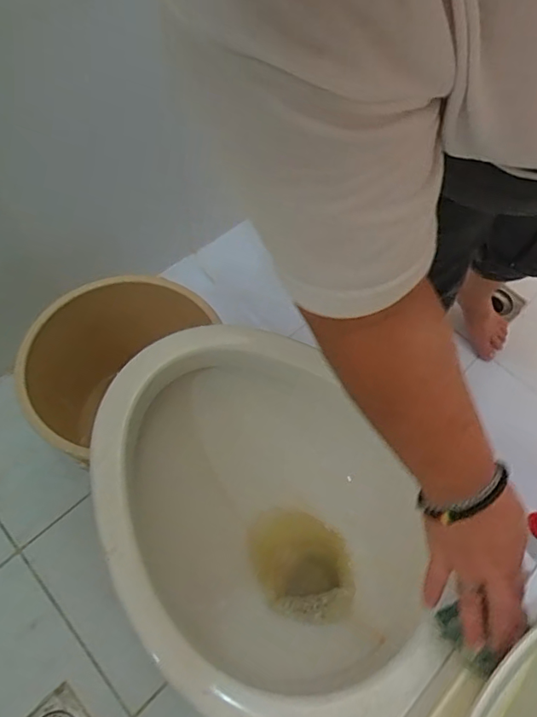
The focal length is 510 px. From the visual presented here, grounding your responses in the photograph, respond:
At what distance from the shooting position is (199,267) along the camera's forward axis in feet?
3.403

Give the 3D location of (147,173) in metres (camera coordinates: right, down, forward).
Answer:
(-0.189, -0.289, 0.782)

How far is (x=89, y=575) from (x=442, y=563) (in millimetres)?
606

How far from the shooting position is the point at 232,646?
59.1cm

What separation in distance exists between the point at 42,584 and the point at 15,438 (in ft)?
0.850

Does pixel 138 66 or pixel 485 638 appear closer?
pixel 485 638

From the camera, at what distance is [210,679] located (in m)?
0.435

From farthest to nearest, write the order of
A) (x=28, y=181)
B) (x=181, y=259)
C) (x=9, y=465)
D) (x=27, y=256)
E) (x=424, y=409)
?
1. (x=181, y=259)
2. (x=9, y=465)
3. (x=27, y=256)
4. (x=28, y=181)
5. (x=424, y=409)

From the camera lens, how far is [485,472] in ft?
1.259

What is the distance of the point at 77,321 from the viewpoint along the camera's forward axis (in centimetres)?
76.3

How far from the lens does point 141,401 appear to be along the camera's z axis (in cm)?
55.2

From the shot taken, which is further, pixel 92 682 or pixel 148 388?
pixel 92 682

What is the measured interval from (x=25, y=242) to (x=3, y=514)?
53.3 centimetres

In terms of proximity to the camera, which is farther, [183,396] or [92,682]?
[92,682]

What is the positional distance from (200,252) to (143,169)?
0.947 feet

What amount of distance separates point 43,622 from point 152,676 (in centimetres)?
18.0

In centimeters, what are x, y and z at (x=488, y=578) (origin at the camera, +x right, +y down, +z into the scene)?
(16.7, 16.6, 40.1)

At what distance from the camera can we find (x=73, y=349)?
0.779m

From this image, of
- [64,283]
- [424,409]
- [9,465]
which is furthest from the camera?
[9,465]

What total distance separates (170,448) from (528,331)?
2.778ft

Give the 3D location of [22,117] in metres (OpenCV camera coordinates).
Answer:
(-0.215, -0.211, 0.435)

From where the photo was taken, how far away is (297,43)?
0.161 metres

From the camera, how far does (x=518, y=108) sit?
21.0 centimetres
